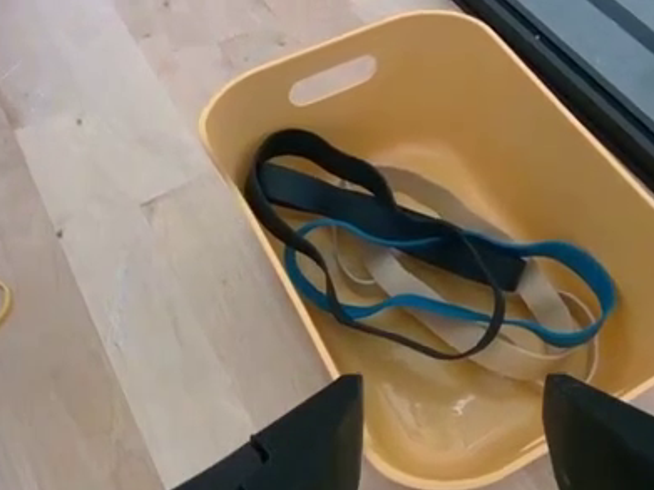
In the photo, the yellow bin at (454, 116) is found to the right of the gripper.
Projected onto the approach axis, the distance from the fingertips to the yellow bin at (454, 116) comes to 21.6 cm.
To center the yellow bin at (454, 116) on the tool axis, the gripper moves 1.8 cm right and 4.7 cm up.
